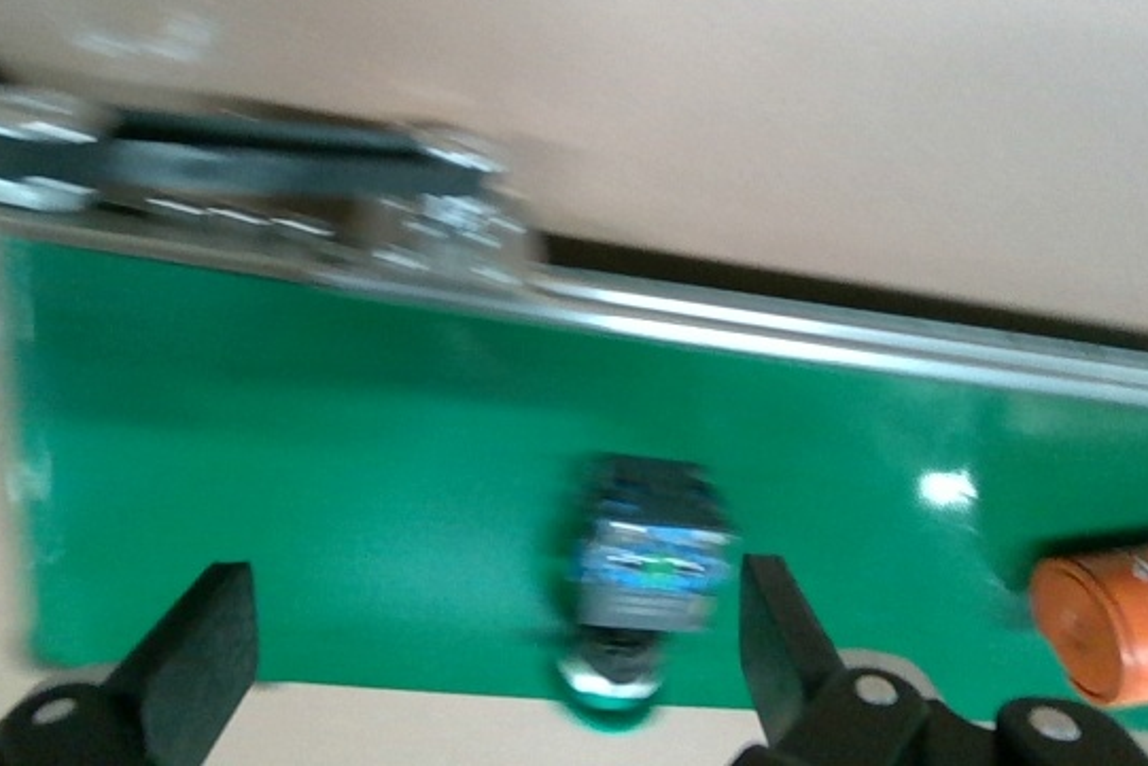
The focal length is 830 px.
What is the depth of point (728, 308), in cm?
23.2
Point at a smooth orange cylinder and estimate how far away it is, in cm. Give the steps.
Pixel: (1134, 618)
Endpoints: (1125, 549), (1143, 701)
Apparent size = sqrt((1143 - 1125)^2 + (701 - 549)^2) = 153 px
True size ≈ 4.6 cm
Depth = focal length * true size / apparent size = 830 * 4.6 / 153 = 25.0 cm
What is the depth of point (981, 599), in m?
0.278
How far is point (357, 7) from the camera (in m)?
0.238
